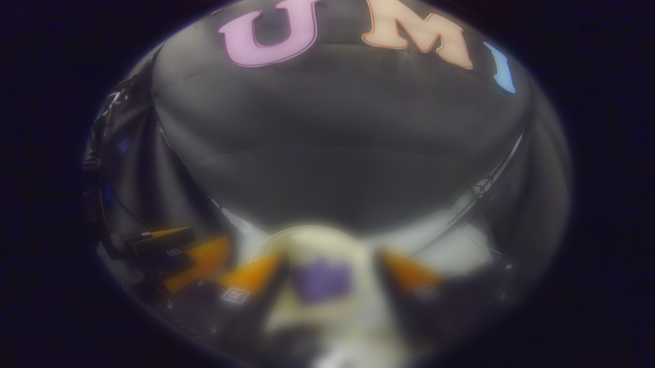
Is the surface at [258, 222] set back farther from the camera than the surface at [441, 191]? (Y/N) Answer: Y
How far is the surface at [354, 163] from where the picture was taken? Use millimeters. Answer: Estimated at 498 millimeters.
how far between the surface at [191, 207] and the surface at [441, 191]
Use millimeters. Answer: 1082 millimeters or so.
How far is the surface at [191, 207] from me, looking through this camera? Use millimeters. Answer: The depth is 505 millimeters.
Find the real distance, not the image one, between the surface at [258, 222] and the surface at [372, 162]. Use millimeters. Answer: I'd say 640 millimeters.
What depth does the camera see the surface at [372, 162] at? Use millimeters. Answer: It's roughly 491 millimeters from the lens.
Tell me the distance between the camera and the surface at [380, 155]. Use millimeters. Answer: 470 millimeters from the camera.
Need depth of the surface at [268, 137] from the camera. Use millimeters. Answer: It's roughly 433 millimeters from the lens.
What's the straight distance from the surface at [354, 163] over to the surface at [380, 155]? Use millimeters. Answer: It's about 86 millimeters.
